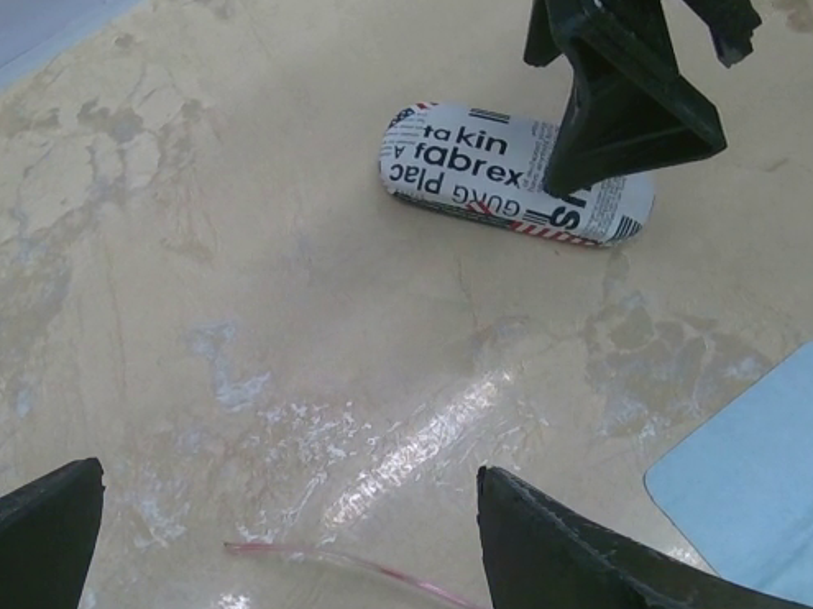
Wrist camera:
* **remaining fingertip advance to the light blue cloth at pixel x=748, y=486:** 3.9 inches
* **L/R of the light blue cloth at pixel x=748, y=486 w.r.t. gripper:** right
